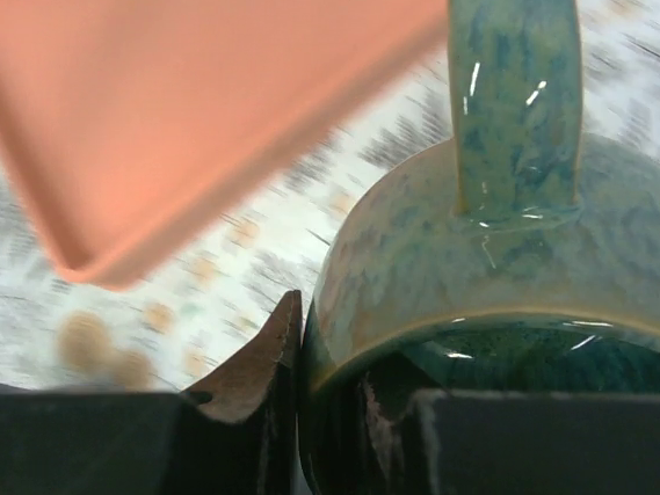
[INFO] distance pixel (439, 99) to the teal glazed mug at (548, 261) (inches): 8
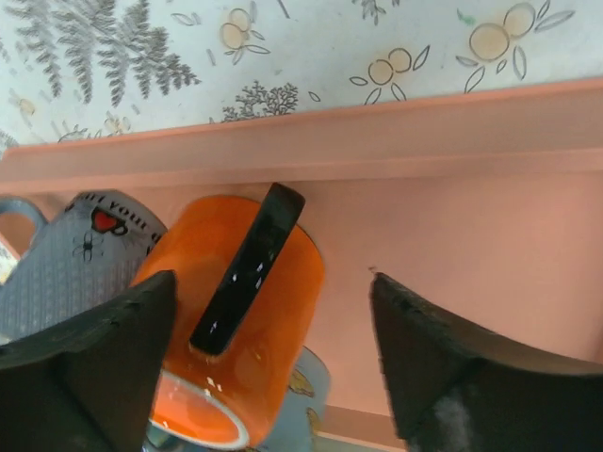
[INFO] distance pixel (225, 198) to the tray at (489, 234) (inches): 5
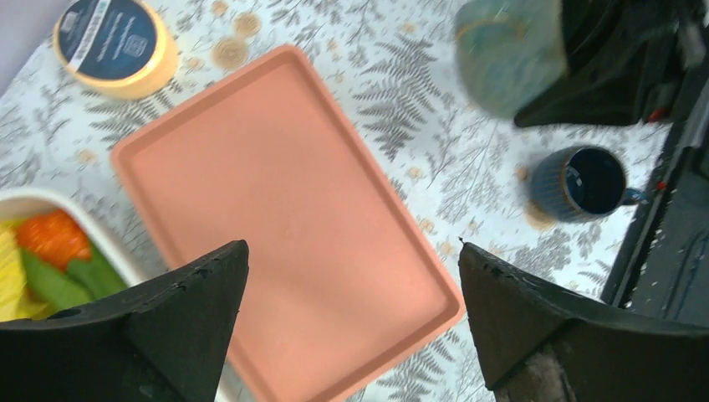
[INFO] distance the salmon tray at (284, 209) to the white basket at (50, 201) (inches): 8
